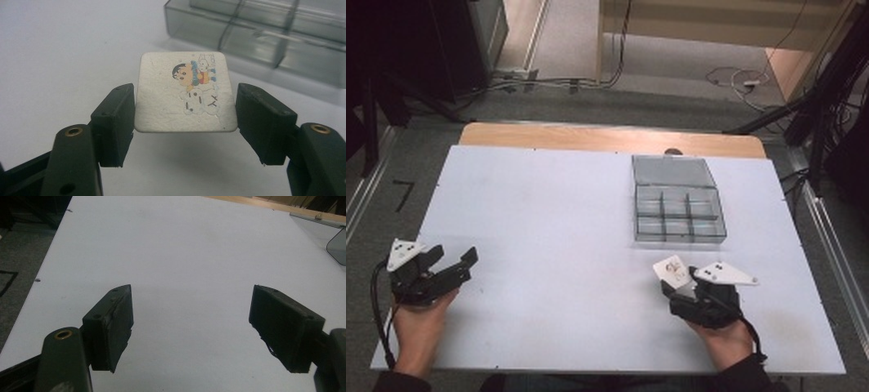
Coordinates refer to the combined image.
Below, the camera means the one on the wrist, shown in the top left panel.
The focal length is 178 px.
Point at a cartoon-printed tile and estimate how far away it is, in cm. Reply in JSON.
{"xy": [186, 92], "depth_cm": 9.5}
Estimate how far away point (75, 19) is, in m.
0.247
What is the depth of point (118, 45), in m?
0.213
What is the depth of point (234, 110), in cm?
9.1
